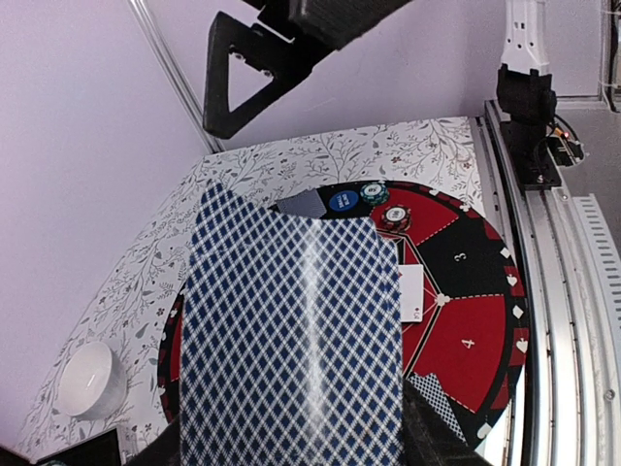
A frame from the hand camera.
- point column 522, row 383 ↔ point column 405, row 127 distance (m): 0.53
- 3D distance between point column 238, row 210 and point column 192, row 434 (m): 0.06
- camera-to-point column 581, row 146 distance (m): 0.41
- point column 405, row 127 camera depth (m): 0.64
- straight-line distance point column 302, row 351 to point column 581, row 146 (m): 0.60
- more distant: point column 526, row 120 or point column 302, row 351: point column 526, row 120
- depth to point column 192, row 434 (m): 0.06
